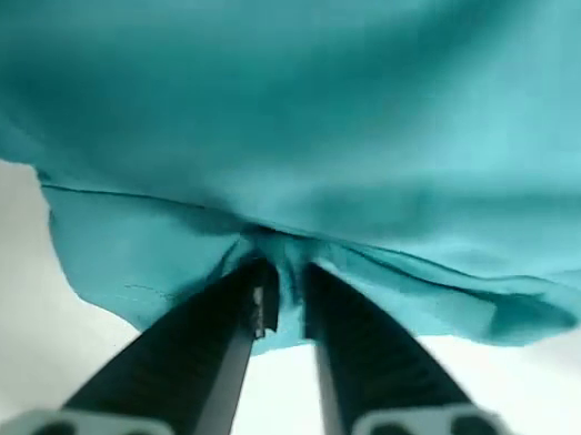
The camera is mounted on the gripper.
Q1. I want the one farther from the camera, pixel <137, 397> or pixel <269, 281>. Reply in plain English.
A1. From the camera's viewpoint, the farther of pixel <137, 397> and pixel <269, 281> is pixel <269, 281>.

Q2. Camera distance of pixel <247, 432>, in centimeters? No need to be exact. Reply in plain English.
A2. From the lens, pixel <247, 432> is about 19 centimetres away.

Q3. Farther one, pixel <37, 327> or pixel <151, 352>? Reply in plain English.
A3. Given pixel <37, 327> and pixel <151, 352>, the farther one from the lens is pixel <37, 327>.

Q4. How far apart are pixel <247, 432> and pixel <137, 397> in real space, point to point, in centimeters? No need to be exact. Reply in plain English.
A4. The direct distance between pixel <247, 432> and pixel <137, 397> works out to 12 centimetres.

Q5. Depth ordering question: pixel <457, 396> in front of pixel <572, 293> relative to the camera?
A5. Yes

